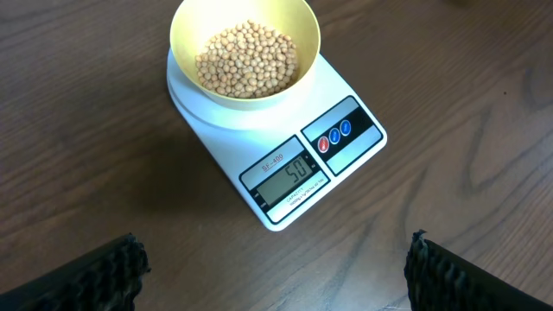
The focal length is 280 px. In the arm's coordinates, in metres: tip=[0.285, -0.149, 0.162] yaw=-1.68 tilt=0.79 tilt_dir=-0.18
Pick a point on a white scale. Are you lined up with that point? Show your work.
White scale: at (289, 148)
Where the gripper would land if it went straight down: (265, 253)
Gap right in the picture: about 0.020 m
Gap up in the picture: about 0.093 m
Picture right, in the arm's axes = (cos(yaw), sin(yaw)) = (cos(-1.68), sin(-1.68)) = (-0.109, -0.994)
Picture up, in the arm's axes = (-sin(yaw), cos(yaw)) = (0.994, -0.109)
Move = gap right * picture right + gap up * picture up = 0.020 * (-0.109, -0.994) + 0.093 * (0.994, -0.109) = (0.090, -0.030) m
Goal = tip + move = (0.285, -0.149) + (0.090, -0.030) = (0.375, -0.179) m
Distance to move = sqrt(0.090^2 + (-0.030)^2) = 0.095 m
Lined up (within 0.02 m)? 0.095 >= 0.02, so no
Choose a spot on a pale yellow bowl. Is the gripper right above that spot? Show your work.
Pale yellow bowl: at (204, 16)
Where the gripper would land if it went straight down: (265, 253)
Gap right in the picture: about -0.059 m
Gap up in the picture: about 0.196 m
Picture right, in the arm's axes = (cos(yaw), sin(yaw)) = (cos(-1.68), sin(-1.68)) = (-0.109, -0.994)
Picture up, in the arm's axes = (-sin(yaw), cos(yaw)) = (0.994, -0.109)
Move = gap right * picture right + gap up * picture up = -0.059 * (-0.109, -0.994) + 0.196 * (0.994, -0.109) = (0.201, 0.037) m
Goal = tip + move = (0.285, -0.149) + (0.201, 0.037) = (0.486, -0.112) m
Distance to move = sqrt(0.201^2 + 0.037^2) = 0.204 m
Lined up (within 0.02 m)? 0.204 >= 0.02, so no
